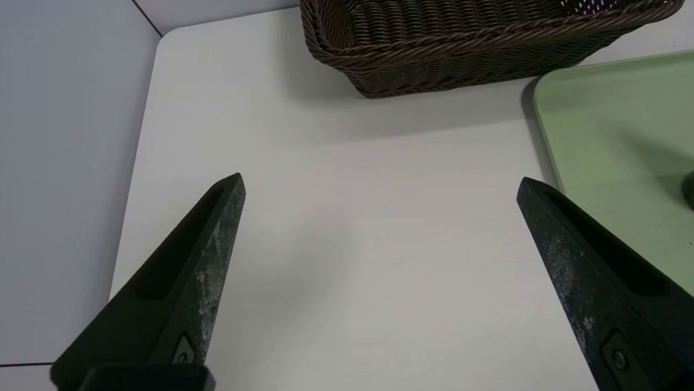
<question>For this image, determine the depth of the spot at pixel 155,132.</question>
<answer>42.8 centimeters</answer>
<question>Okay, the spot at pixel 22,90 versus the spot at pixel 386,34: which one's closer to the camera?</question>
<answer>the spot at pixel 22,90</answer>
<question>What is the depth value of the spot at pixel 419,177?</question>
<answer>35.3 centimeters</answer>
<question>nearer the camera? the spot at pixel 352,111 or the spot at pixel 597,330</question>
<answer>the spot at pixel 597,330</answer>
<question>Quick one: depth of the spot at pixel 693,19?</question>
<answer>37.4 centimeters</answer>
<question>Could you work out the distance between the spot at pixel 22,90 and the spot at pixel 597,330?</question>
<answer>41.3 centimeters</answer>
